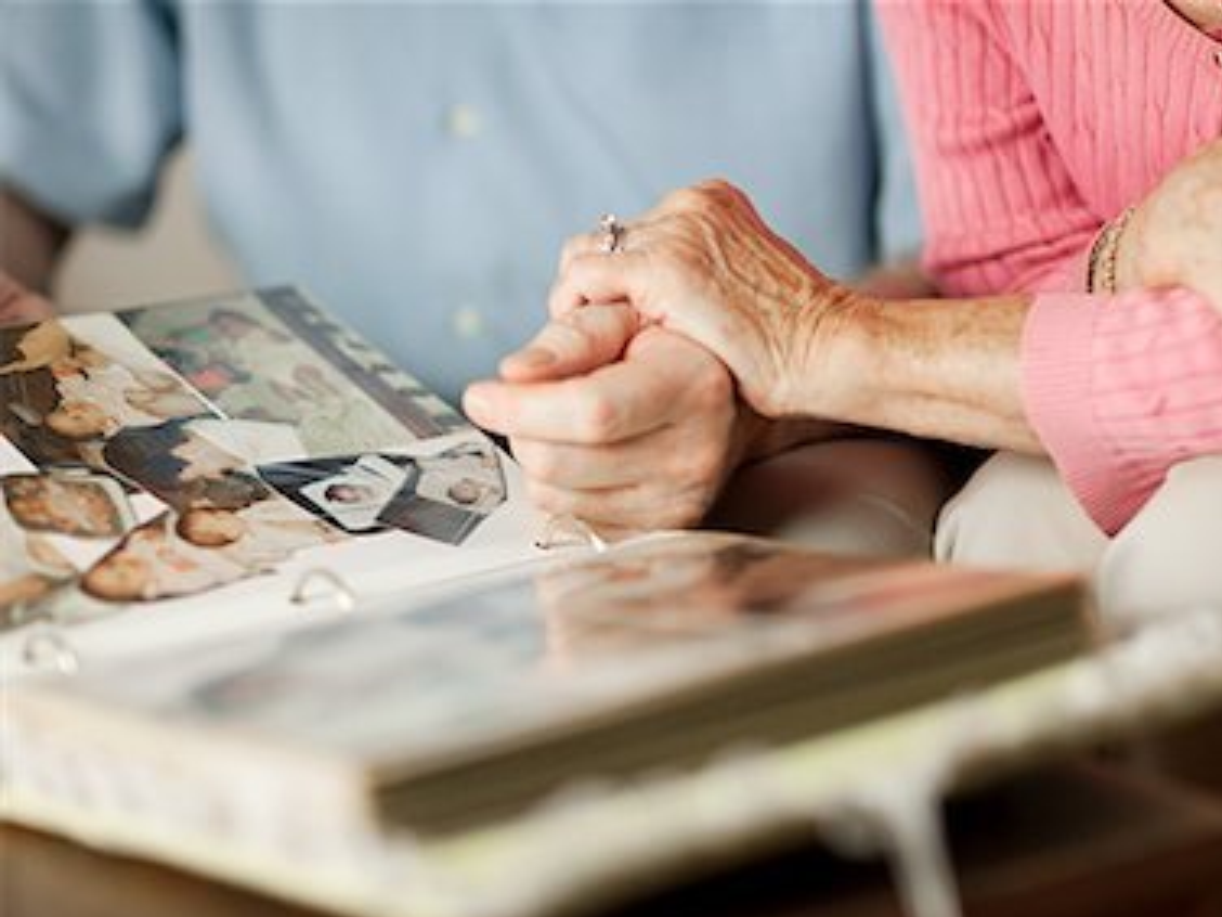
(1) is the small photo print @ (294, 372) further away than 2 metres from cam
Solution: no
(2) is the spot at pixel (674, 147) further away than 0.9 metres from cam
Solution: yes
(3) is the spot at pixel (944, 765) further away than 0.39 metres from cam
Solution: yes
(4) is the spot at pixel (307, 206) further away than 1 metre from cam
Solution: yes
